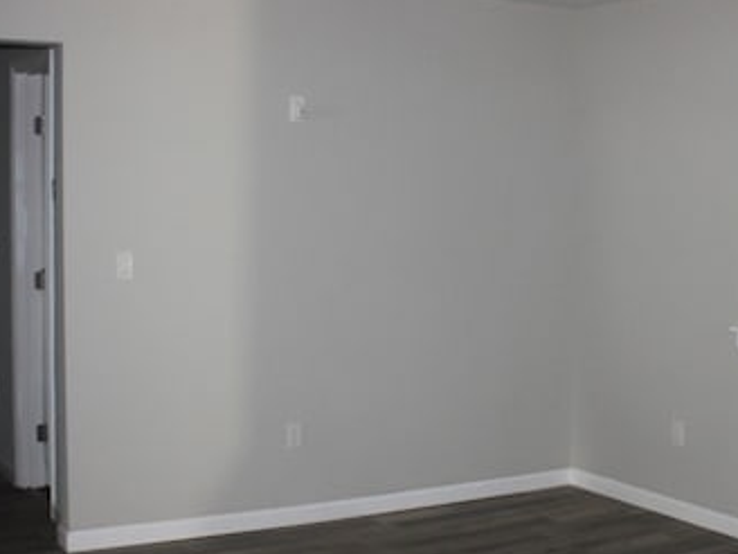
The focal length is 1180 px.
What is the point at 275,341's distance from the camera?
5481 millimetres

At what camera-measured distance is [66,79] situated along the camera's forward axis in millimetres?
4978

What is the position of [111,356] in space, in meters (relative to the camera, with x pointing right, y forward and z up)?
(-1.10, 5.14, -0.34)

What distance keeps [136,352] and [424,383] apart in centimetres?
146

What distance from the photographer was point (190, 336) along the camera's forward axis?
208 inches

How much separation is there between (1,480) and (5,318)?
87 cm

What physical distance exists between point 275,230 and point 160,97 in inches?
31.1

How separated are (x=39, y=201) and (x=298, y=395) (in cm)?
171

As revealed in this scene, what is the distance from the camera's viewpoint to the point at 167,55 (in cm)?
515

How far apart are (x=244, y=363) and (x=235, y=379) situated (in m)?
0.08

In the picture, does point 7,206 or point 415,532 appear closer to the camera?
point 415,532

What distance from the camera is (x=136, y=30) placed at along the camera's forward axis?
16.7 ft

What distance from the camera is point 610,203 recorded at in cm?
595

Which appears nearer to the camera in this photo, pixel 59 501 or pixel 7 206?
pixel 59 501

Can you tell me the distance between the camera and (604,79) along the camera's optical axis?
19.5 feet

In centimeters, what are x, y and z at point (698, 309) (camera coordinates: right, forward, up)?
(155, 548, -15)

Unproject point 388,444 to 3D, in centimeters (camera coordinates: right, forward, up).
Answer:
(10, 580, -82)

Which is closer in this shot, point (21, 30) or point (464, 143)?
point (21, 30)

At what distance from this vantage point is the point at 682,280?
18.2 feet

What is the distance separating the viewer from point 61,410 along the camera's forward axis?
5.15 m

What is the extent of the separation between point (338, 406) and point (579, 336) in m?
1.42
